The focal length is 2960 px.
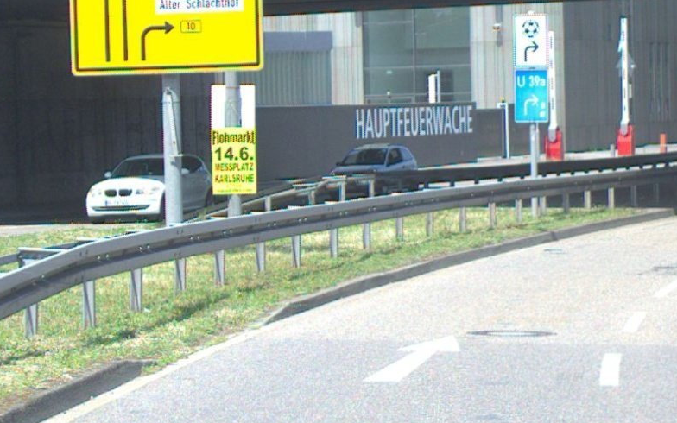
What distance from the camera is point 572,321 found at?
26.9 metres

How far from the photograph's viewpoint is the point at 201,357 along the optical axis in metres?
21.8

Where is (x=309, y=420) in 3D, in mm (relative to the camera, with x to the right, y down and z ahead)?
(-171, 1213, 17227)

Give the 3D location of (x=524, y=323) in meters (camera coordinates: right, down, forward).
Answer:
(1.66, 0.99, 26.63)

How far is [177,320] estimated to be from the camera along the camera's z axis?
24.8 meters

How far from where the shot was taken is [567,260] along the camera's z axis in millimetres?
37943

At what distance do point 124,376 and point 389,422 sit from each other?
96.2 inches

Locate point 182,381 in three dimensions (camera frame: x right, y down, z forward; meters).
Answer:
(-1.05, 1.14, 19.83)

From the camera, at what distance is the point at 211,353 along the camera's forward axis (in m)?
22.3

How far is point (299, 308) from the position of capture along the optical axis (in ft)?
89.2

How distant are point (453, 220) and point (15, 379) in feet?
79.8

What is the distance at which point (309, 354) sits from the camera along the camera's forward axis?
73.3 feet

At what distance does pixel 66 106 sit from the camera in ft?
260

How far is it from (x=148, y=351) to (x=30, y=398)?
4.11 meters

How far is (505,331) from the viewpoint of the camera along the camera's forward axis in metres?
25.4
